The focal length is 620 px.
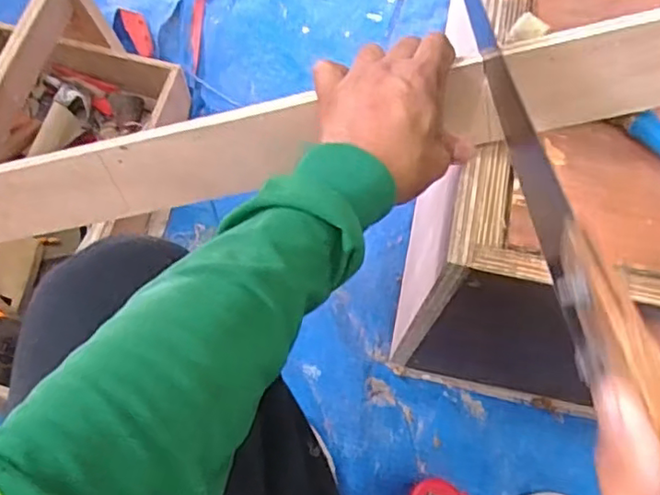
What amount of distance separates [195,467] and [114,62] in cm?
68.7

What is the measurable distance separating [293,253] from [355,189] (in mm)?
60

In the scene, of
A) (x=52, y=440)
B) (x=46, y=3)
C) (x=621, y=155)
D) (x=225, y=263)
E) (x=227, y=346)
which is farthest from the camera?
(x=46, y=3)

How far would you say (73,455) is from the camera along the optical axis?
0.758 feet

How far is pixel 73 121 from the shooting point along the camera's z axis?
79.3cm

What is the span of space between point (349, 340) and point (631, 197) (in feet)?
1.203

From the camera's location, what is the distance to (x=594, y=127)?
502 mm

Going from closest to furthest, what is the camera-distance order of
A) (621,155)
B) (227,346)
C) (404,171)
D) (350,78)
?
1. (227,346)
2. (404,171)
3. (350,78)
4. (621,155)

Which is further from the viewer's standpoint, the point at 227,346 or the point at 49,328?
the point at 49,328

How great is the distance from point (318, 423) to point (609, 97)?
0.468 metres

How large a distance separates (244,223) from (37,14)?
510 millimetres

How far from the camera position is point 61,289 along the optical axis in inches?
13.73

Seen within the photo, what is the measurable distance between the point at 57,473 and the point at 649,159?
468mm

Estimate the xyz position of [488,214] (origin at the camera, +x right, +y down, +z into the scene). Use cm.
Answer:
(12.0, -2.4, 47.4)

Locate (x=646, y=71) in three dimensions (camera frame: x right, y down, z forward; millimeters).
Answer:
(226, -125, 457)

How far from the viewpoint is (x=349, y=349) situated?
2.432 feet

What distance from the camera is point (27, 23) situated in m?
0.681

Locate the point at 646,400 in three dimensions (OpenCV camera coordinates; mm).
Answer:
(126, 62, 246)

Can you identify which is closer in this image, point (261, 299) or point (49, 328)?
point (261, 299)

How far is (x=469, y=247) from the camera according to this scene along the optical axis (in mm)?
464

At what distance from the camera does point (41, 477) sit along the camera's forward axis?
8.79 inches

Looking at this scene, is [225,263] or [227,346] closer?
[227,346]

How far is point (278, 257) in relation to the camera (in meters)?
0.323
